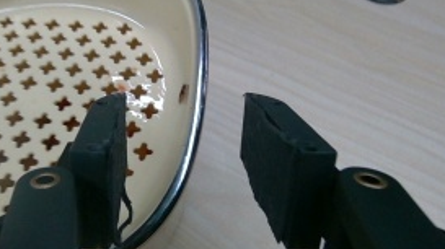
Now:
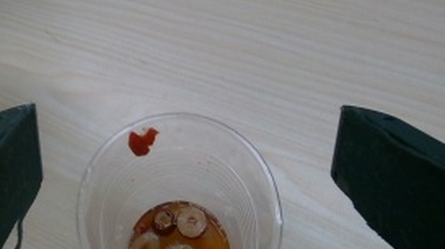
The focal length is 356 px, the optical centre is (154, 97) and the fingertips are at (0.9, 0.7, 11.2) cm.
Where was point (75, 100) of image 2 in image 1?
[208, 203]
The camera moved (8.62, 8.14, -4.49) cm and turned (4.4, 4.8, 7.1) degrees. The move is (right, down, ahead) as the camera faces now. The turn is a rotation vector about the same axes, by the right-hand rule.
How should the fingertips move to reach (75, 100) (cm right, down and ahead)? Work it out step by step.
Same point in image 1: (208, 203)
Lens distortion: small
Corrected for the turn = (208, 203) rotated by (-4.4, -4.8, -7.1) degrees = (193, 226)
Disparity in y = 226 − 100 = 126 px
Pixels from centre = 226 − 97 = 129 px
Depth = (focal length × move down − pixels from centre × move ahead) ÷ disparity = (356 × 8.14 − 129 × (-4.49)) ÷ 126 = (2897.84 − (-579.21)) ÷ 126 = 3477.05 ÷ 126 = 27.6 cm
Right of the camera = (x − centre x) × depth ÷ focal length = (75 − 154) × 27.6 ÷ 356 = -6.1 cm
Down from the camera = (y − centre y) × depth ÷ focal length = (100 − 97) × 27.6 ÷ 356 = 0.2 cm
Offset = (right, down, depth) − fingertips = (-6.1, 0.2, 27.6) − (0.9, 0.7, 11.2) = (-7.0, -0.5, 16.4) cm
Would closing now pinch that exact spot? no
